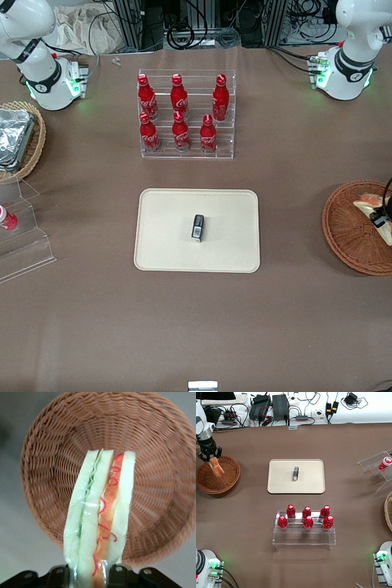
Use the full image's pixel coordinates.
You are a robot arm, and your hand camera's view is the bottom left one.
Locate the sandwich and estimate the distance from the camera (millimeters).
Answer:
[100,514], 135 millimeters

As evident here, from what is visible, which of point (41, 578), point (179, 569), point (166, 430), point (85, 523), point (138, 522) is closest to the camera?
point (41, 578)

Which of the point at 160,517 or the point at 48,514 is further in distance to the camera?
the point at 48,514

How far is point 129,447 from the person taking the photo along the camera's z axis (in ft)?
0.904

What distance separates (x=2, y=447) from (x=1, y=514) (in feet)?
0.497

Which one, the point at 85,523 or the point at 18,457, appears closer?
the point at 85,523

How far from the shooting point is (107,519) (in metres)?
0.133

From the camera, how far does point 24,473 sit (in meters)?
0.301

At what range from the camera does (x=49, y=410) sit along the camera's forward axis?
25.7 cm

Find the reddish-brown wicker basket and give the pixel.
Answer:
(161,464)

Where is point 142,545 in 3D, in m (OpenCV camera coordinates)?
(0.078, 0.098, 0.303)

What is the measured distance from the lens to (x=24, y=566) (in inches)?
17.77

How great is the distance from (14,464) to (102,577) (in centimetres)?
32.0

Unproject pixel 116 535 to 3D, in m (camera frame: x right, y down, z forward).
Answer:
(0.014, 0.034, 0.128)

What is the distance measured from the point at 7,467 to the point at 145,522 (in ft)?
0.957

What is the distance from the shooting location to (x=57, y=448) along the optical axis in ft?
1.021

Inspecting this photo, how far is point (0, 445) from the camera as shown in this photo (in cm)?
36.1

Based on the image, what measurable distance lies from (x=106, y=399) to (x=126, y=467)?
0.447ft

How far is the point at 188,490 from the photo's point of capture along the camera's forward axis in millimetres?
247
